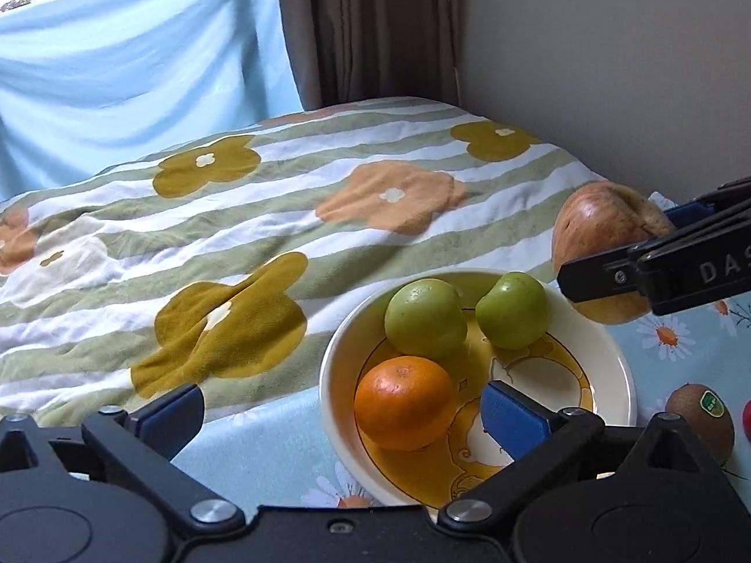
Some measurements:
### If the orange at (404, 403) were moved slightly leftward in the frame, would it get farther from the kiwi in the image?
yes

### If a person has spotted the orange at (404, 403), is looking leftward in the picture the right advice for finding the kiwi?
no

